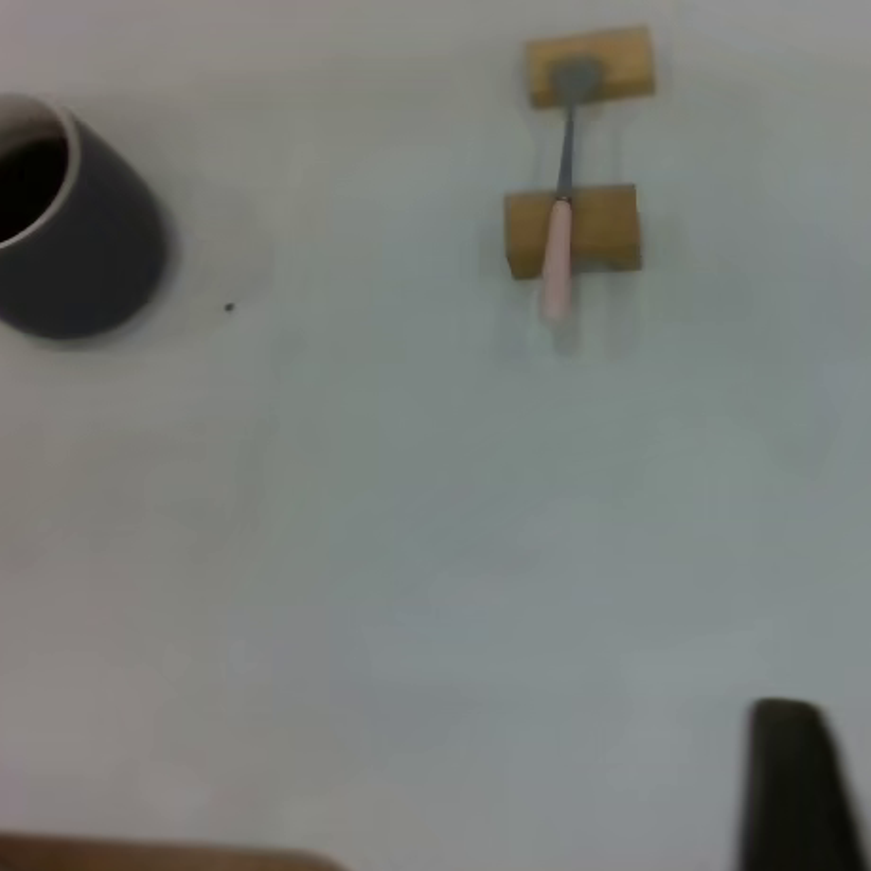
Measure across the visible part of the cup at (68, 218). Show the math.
Actual size ≈ 10.4 cm
Opposite edges: (68, 112), (68, 339)
Size in the image = 339 - 112 = 227 px
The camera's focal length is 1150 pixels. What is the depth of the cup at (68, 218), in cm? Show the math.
Distance from the camera = focal length · actual size / size in the image = 1150 · 10.4 / 227 = 52.7 cm
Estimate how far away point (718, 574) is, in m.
0.496
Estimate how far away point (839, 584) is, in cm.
49.0
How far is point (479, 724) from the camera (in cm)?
48.7
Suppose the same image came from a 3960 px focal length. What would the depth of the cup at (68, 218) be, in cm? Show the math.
Distance from the camera = focal length · actual size / size in the image = 3960 · 10.4 / 227 = 181.4 cm
